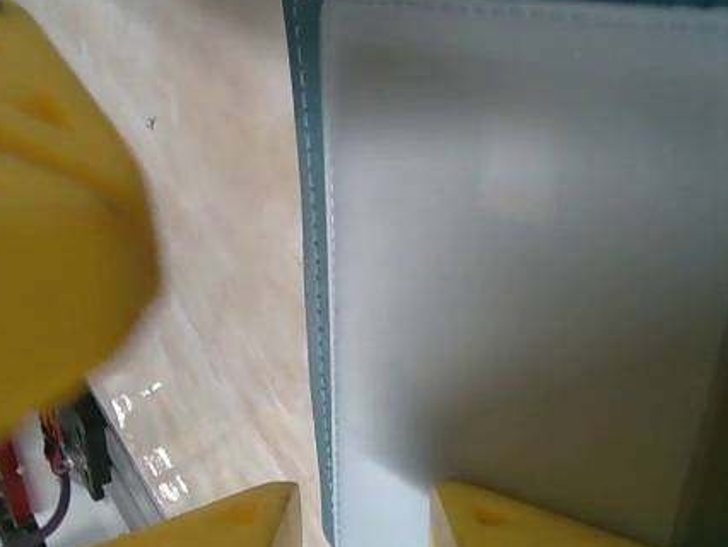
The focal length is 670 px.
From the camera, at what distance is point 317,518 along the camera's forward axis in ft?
0.51

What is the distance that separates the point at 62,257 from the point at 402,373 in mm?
53

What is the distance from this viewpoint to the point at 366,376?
101 millimetres

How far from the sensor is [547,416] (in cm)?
7.8

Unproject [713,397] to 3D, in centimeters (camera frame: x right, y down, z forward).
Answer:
(3.3, 1.2, 6.4)

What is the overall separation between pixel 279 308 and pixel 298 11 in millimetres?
60

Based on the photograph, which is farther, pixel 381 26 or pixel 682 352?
pixel 381 26

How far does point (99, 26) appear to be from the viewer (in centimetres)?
17.4

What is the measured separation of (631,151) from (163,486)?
24.7 centimetres

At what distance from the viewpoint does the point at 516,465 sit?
84mm

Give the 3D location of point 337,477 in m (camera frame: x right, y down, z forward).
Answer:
(-0.005, 0.036, 0.119)

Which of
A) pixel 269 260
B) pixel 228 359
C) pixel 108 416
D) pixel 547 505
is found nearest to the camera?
pixel 547 505

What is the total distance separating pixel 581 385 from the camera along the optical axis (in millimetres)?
73

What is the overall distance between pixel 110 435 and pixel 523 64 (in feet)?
1.01

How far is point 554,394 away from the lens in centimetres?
7.6

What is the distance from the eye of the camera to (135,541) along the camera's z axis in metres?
0.07

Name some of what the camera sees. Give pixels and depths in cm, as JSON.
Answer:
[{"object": "pale inner sheet", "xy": [534, 270], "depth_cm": 7.3}]

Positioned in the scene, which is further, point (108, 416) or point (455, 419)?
point (108, 416)
